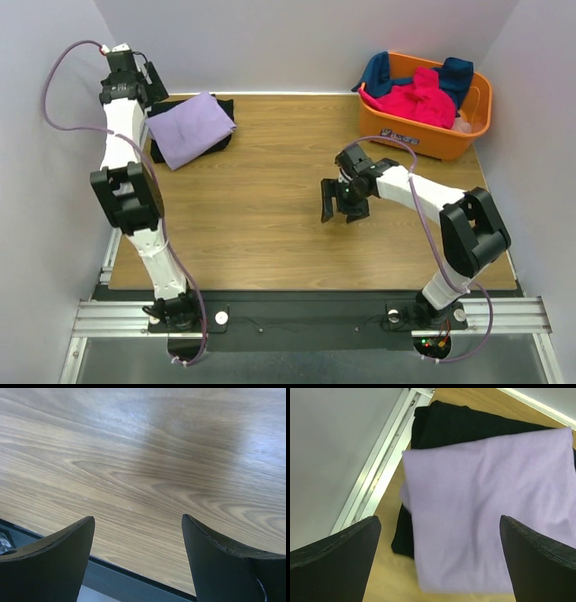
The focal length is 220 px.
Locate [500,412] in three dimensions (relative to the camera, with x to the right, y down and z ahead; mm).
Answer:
(107, -132, 346)

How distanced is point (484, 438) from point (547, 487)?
0.111 m

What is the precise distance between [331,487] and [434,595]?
0.217 m

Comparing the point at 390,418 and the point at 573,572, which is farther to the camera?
the point at 390,418

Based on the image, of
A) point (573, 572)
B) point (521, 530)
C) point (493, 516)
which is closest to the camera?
point (573, 572)

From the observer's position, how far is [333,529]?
1.119 feet

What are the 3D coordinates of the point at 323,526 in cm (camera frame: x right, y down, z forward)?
(-15.1, 4.3, 31.4)

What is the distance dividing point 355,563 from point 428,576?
18.7 cm

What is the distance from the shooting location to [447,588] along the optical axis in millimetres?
283

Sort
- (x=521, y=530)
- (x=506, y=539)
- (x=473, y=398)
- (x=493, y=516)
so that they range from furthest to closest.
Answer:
(x=473, y=398), (x=493, y=516), (x=506, y=539), (x=521, y=530)

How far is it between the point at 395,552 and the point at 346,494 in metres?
0.114

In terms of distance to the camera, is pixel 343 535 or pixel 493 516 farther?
pixel 493 516

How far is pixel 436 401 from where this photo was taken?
1.011 feet

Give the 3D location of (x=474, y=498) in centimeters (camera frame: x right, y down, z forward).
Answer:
(5.6, 0.4, 29.4)

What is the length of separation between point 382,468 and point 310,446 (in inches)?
5.65

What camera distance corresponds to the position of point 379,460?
34.8cm

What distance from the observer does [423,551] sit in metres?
0.287

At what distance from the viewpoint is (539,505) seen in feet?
0.964

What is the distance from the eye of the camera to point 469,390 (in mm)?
346

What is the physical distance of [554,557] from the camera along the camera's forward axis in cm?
7.5

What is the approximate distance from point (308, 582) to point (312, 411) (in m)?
0.159

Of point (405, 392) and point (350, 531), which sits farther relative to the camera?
point (405, 392)

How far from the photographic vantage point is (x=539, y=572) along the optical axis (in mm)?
86
